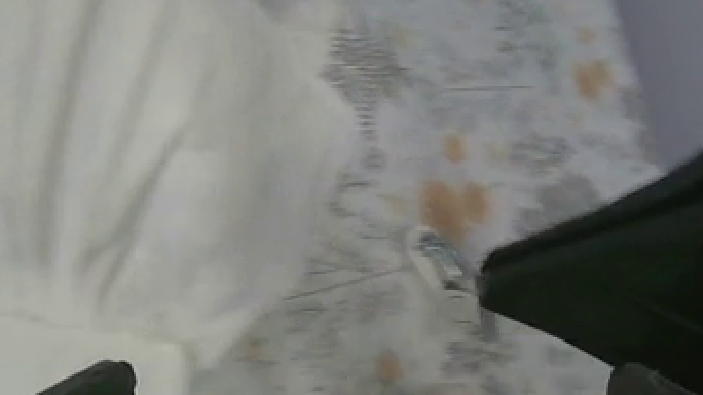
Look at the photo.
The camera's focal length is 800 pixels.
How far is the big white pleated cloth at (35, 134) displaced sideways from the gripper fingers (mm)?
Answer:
Left by 123 mm
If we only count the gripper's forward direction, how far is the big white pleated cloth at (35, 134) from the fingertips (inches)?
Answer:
5.7 in
